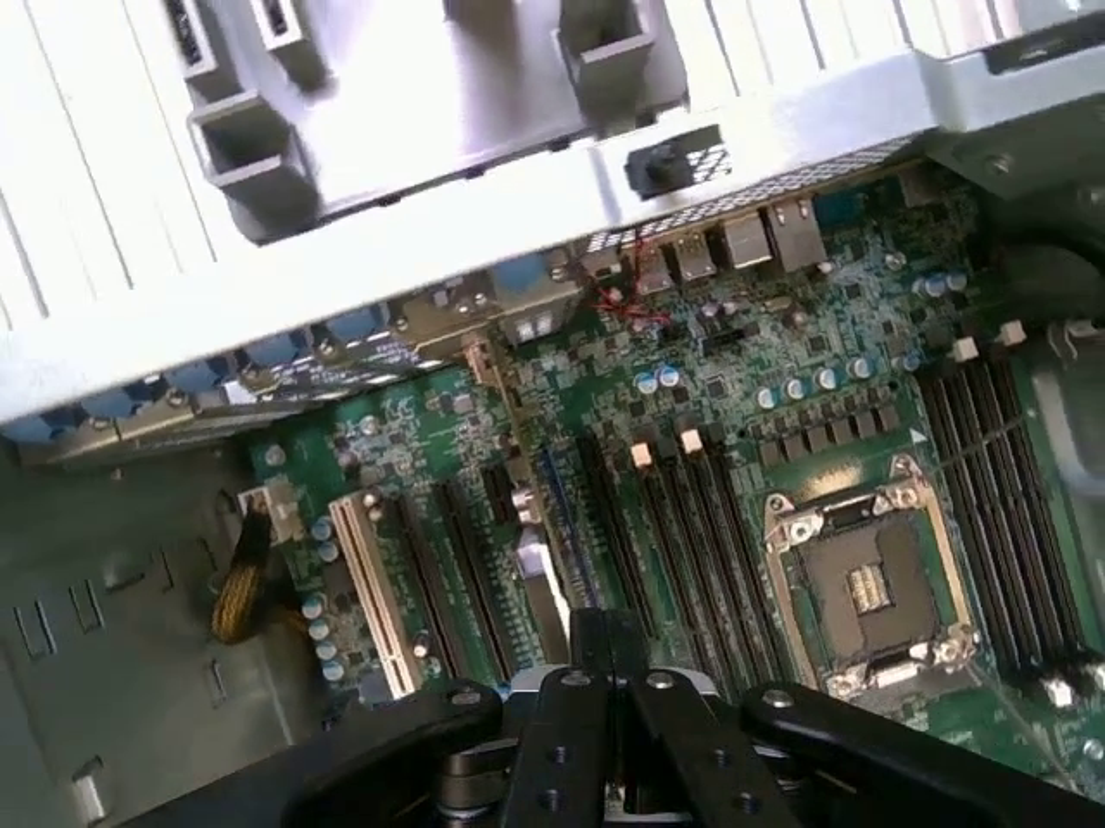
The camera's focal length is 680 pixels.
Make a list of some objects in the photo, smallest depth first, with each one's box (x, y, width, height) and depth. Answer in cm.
- black yellow cable bundle: [211, 507, 93, 138], 21.8 cm
- beige expansion slot: [330, 495, 93, 204], 27.2 cm
- black memory slot: [480, 462, 38, 62], 27.3 cm
- red wire: [590, 229, 80, 95], 27.4 cm
- black memory slot: [577, 435, 79, 203], 27.5 cm
- black memory slot: [433, 480, 83, 201], 27.7 cm
- black memory slot: [641, 471, 70, 200], 27.8 cm
- black memory slot: [944, 371, 99, 300], 27.8 cm
- black memory slot: [963, 361, 104, 301], 27.9 cm
- black memory slot: [685, 459, 78, 231], 27.9 cm
- black memory slot: [388, 495, 82, 183], 28.0 cm
- black memory slot: [989, 362, 99, 297], 28.0 cm
- green motherboard: [249, 176, 856, 624], 28.2 cm
- black memory slot: [660, 459, 81, 236], 28.3 cm
- black memory slot: [919, 373, 108, 303], 28.4 cm
- black memory slot: [706, 442, 83, 239], 28.4 cm

